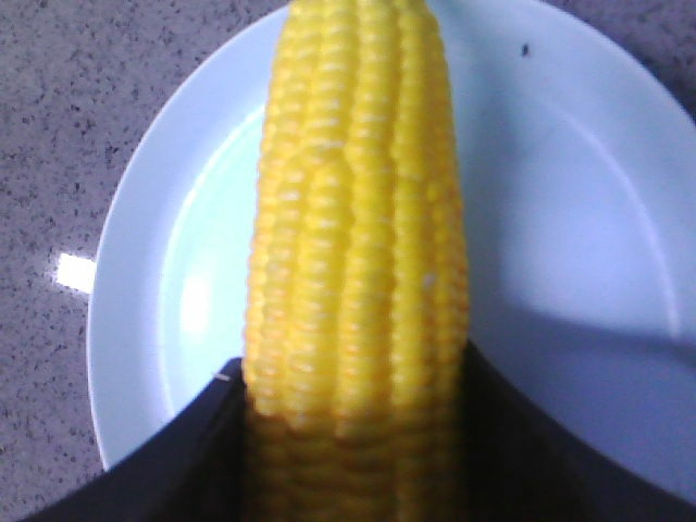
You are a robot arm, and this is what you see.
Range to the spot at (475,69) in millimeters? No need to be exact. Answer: 143 millimeters.
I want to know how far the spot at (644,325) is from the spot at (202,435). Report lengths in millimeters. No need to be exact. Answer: 95 millimeters.
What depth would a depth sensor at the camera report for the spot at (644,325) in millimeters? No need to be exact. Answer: 118 millimeters.
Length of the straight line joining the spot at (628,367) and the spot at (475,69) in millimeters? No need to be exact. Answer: 83 millimeters.
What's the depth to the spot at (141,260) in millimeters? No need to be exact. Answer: 186 millimeters.
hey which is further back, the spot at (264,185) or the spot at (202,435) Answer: The spot at (264,185).
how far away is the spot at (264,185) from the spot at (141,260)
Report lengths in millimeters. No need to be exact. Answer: 95 millimeters.
